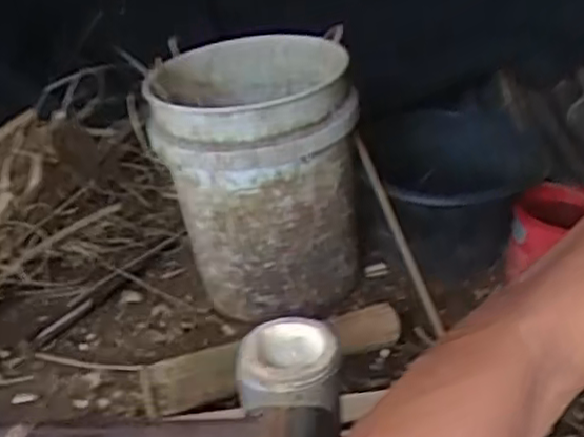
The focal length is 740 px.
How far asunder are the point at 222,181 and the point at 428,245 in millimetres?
329

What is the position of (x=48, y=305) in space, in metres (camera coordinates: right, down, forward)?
(-0.391, 0.140, 1.206)

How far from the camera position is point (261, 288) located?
3.604 ft

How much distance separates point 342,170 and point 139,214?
44.9cm

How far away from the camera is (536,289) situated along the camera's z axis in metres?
0.355

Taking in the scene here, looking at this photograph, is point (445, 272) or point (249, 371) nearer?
point (249, 371)

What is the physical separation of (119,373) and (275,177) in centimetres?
35.7

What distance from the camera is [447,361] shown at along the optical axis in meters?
0.351

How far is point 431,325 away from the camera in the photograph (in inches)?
44.49

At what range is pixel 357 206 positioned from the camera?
3.764 feet

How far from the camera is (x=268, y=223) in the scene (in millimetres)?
1025

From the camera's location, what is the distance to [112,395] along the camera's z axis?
102.4 cm

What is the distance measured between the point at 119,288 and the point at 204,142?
372 millimetres

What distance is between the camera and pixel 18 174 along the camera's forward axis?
1280 millimetres

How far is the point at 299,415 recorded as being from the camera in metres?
0.481

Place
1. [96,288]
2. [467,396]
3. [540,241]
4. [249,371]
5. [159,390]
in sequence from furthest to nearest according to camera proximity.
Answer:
[96,288] → [540,241] → [159,390] → [249,371] → [467,396]

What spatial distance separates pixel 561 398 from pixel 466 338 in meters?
0.055

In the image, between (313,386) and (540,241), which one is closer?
(313,386)

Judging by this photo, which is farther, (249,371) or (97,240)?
(97,240)

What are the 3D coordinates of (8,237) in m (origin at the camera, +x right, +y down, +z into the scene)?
(-0.441, 0.030, 1.171)

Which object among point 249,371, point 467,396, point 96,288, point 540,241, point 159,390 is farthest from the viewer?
point 96,288

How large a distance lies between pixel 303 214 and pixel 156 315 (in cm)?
30.3

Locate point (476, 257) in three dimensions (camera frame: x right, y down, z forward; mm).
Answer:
(302, 65, 1202)
